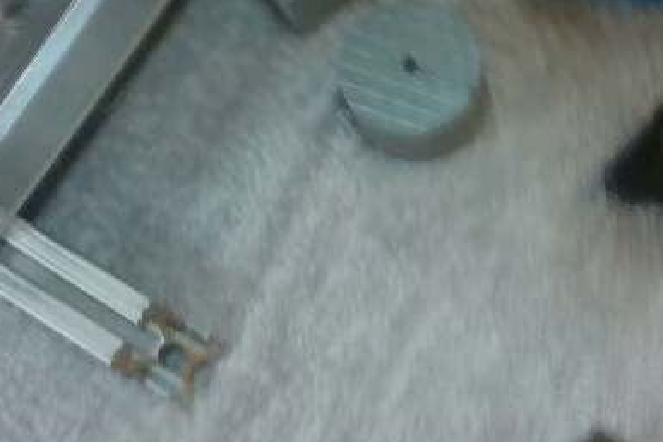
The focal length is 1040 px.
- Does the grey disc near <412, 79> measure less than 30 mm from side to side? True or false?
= false
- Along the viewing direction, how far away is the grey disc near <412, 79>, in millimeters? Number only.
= 349
